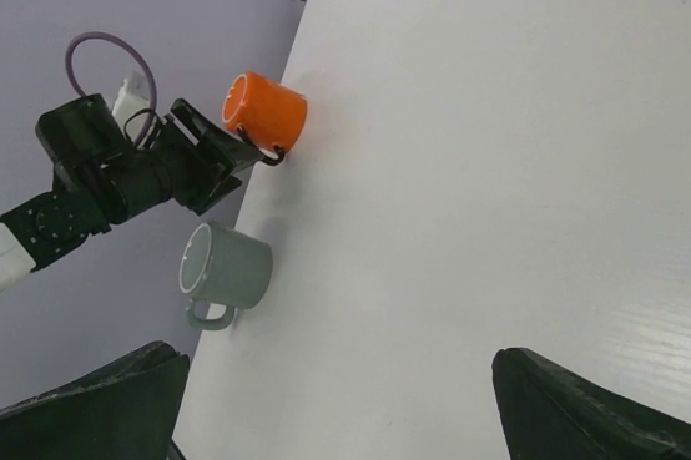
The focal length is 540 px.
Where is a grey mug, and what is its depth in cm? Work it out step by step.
Location: (225, 267)
Endpoints: (179, 264), (261, 297)
Apparent size = √((261 − 179)² + (297 − 264)²) = 88 px
Actual size ≈ 11.4 cm
Distance from the camera = focal length × actual size / apparent size = 540 × 11.4 / 88 = 70.0 cm
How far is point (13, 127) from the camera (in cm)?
69.2
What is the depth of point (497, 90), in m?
0.44
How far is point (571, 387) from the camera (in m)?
0.11
